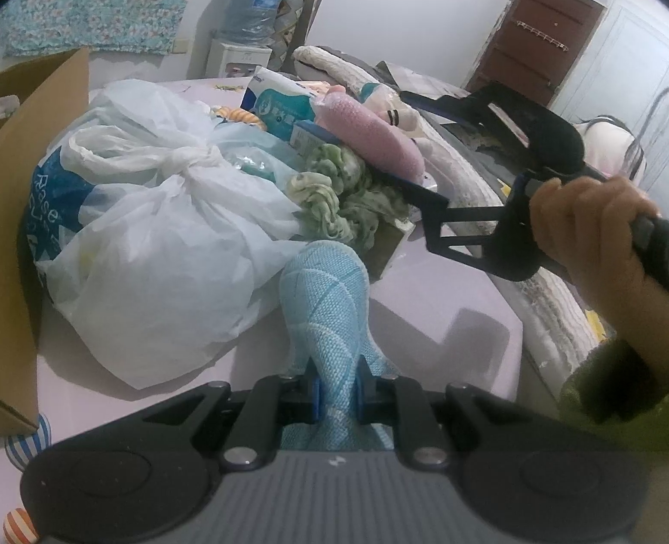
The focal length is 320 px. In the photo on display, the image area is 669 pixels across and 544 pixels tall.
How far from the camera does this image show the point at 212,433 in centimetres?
7.0

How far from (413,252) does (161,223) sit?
244 millimetres

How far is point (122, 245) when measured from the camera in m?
0.120

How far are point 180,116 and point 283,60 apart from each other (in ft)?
5.773

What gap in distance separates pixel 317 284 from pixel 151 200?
0.297 feet

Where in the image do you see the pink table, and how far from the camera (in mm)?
[440, 312], 282 mm

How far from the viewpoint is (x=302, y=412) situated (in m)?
0.090

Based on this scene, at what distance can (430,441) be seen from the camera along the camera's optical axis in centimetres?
6.1

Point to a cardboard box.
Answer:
(15,217)

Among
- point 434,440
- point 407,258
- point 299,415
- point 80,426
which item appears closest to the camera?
point 434,440

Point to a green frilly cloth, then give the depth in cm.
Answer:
(339, 196), 23.4 cm

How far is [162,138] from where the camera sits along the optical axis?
151 mm

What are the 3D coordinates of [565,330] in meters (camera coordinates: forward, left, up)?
(0.299, -0.268, -0.065)

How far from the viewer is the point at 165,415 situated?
7.1 centimetres

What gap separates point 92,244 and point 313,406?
0.126 meters

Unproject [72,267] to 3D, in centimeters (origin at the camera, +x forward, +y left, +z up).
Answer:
(12.4, 13.4, 0.4)

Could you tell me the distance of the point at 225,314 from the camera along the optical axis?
15.2 centimetres

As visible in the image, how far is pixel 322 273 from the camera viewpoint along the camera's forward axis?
0.493ft

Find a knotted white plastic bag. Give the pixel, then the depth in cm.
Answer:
(161, 235), 12.6 cm

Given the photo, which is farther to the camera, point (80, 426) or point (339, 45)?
point (339, 45)

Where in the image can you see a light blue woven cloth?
(326,304)

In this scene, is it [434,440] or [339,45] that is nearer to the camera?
[434,440]

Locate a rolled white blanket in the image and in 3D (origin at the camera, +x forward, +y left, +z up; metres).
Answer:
(466, 183), at (0.365, -0.163, 0.111)
